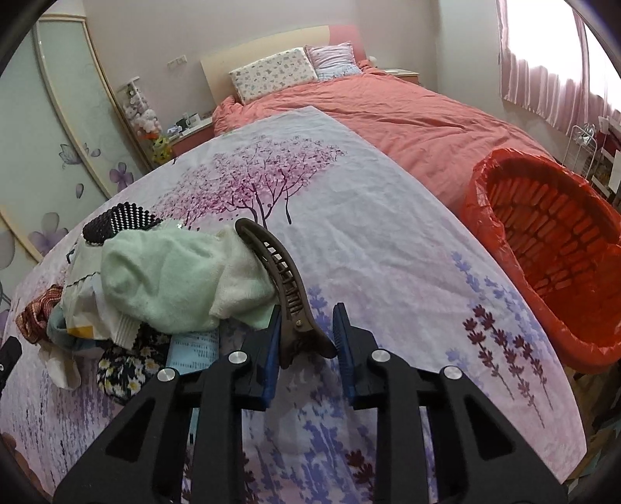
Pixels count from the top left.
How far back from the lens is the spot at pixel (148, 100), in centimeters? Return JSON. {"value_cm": 145.5}
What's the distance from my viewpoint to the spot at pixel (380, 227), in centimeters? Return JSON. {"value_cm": 16.0}
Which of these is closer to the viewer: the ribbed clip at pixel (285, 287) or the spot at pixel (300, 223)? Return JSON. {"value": "ribbed clip at pixel (285, 287)"}
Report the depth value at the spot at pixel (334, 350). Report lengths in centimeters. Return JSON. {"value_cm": 10.4}
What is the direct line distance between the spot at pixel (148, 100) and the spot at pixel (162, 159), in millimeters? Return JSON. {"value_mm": 618}
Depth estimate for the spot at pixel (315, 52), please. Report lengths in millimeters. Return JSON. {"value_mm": 1549}
